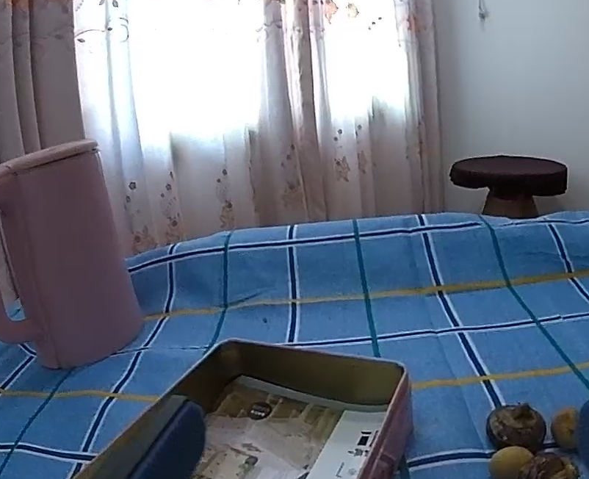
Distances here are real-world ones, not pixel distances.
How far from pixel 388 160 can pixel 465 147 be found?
2.222ft

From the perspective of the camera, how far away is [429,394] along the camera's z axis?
0.304m

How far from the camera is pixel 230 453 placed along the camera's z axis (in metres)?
0.278

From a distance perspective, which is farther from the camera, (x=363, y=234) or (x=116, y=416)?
(x=363, y=234)

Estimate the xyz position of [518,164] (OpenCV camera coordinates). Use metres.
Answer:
(1.134, -0.409, 2.088)

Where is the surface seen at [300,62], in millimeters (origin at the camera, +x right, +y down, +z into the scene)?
(1, -648, 1568)

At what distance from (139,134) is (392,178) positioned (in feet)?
4.620

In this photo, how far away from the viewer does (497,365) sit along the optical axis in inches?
12.52

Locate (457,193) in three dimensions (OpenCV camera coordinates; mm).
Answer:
(936, -277, 2482)

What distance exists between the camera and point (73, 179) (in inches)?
15.85

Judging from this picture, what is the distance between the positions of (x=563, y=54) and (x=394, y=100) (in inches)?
40.19

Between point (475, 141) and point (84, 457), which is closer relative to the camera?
point (84, 457)

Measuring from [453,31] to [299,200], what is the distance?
5.397 ft

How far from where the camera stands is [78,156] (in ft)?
1.325

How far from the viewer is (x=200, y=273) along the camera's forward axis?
526mm

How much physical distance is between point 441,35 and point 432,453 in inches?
105.43

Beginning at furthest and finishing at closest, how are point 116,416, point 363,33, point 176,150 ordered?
point 363,33
point 176,150
point 116,416

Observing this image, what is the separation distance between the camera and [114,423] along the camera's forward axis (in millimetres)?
317

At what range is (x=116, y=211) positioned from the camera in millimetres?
1098

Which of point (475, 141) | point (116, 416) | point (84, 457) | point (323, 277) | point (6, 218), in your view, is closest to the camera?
point (84, 457)

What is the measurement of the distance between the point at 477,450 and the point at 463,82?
258.9cm

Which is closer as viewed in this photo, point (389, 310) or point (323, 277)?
point (389, 310)

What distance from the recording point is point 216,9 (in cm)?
124.3
